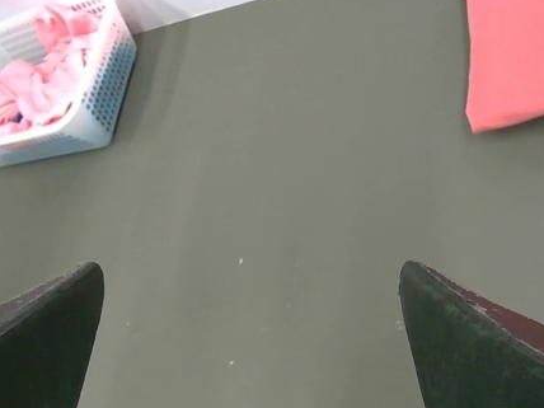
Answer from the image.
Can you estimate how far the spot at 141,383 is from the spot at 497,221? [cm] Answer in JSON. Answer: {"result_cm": 39}
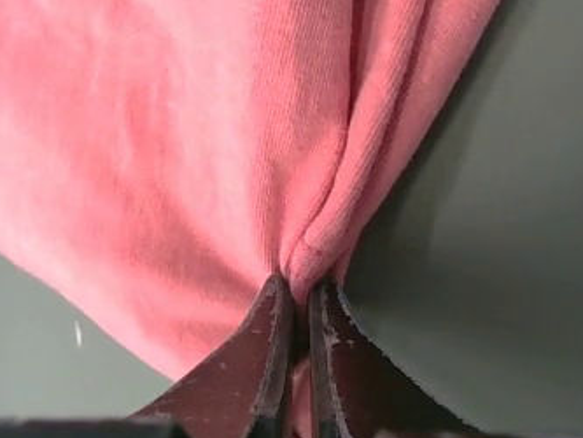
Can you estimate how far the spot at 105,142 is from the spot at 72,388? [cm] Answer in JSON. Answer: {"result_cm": 10}
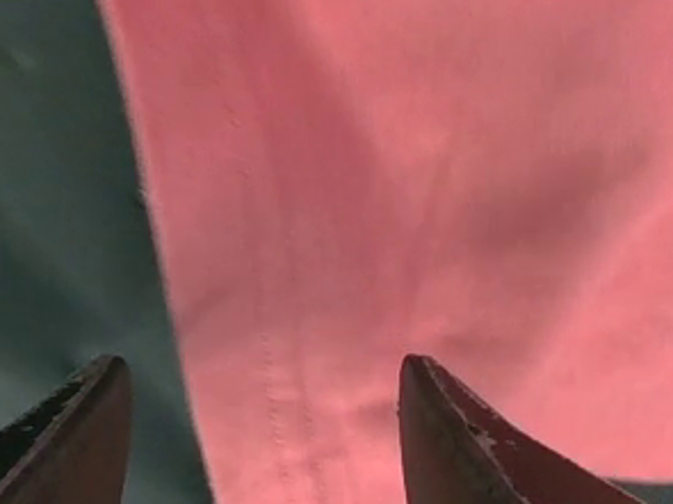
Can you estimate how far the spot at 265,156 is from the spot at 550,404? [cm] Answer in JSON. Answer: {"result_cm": 8}
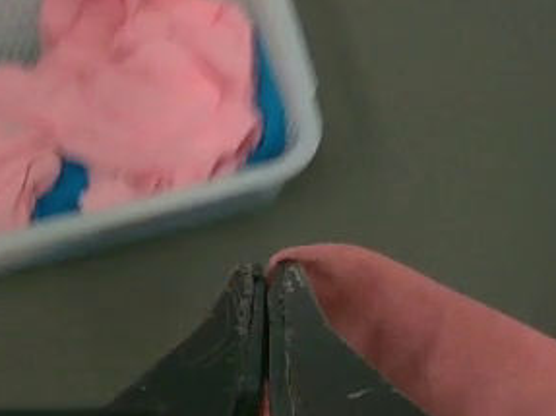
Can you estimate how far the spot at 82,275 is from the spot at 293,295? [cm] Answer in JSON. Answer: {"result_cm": 50}
